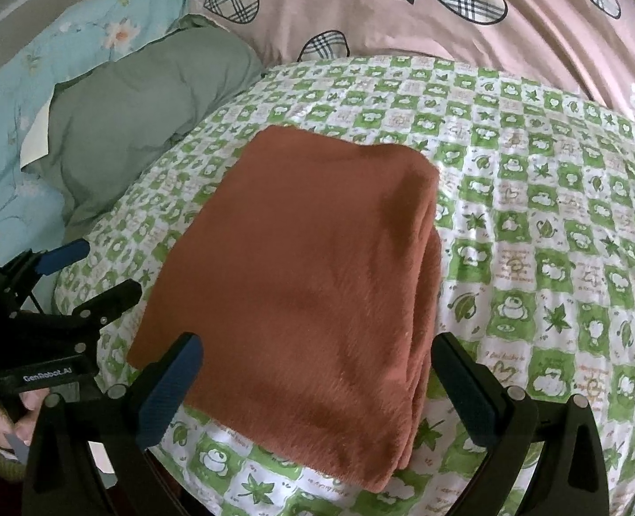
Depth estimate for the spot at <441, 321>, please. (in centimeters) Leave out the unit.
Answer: 19
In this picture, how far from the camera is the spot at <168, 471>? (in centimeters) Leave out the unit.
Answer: 16
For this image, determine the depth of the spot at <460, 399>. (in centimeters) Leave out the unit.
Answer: 8
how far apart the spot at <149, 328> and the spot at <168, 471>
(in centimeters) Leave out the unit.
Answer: 13
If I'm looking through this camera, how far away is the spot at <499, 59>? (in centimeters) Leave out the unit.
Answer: 30
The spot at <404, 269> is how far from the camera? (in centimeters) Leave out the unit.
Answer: 17
